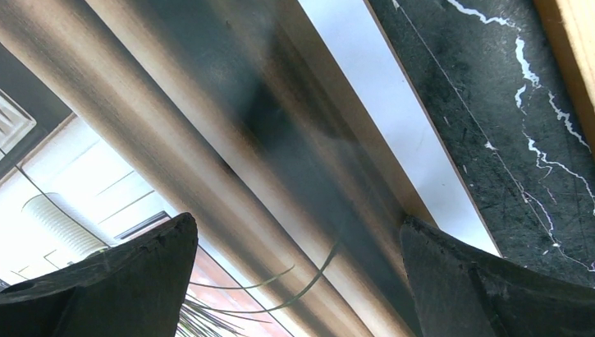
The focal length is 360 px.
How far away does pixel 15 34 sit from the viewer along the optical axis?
0.14m

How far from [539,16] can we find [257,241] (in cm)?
14.4

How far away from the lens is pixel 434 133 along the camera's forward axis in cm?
12.8

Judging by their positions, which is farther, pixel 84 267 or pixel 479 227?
pixel 479 227

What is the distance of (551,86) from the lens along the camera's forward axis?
0.372 feet

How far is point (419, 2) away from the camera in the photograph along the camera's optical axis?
0.356 ft

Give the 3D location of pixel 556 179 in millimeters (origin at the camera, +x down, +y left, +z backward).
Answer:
(4, -97, -130)

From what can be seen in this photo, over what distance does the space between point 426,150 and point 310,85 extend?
5.0 cm

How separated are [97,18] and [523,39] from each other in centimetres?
14.5

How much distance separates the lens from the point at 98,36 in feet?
0.44

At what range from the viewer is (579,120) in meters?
0.12

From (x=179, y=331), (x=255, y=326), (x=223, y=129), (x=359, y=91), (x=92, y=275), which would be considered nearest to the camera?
(x=92, y=275)

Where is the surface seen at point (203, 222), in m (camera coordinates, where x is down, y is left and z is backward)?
(0.027, 0.048, -0.179)

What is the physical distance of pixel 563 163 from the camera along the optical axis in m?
0.13

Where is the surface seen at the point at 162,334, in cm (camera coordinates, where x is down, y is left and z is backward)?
(5.3, 4.3, -11.1)

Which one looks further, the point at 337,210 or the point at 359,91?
the point at 337,210

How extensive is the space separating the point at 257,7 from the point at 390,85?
51 mm

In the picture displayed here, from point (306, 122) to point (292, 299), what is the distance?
0.366 feet

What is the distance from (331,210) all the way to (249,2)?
9.0 centimetres

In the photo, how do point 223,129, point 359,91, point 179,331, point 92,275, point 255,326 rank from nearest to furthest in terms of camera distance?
point 92,275 < point 359,91 < point 223,129 < point 255,326 < point 179,331

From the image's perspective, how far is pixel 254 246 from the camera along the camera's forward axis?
0.596ft

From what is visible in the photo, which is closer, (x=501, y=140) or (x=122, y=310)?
(x=122, y=310)

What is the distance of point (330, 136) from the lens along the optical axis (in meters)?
0.14
